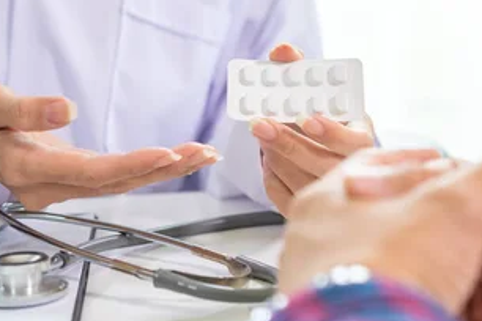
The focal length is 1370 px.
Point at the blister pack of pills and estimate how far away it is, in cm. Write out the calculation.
Pixel: (295, 90)
Edges: (227, 90), (364, 90)
Size in the image = 364 - 227 = 137 px
Real size ≈ 8.7 cm
Depth = focal length * real size / size in the image = 1370 * 8.7 / 137 = 87.0 cm
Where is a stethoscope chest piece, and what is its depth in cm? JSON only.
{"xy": [21, 282], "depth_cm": 75.7}
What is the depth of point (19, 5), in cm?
109.5
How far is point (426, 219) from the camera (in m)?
0.58
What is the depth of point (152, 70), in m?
1.14
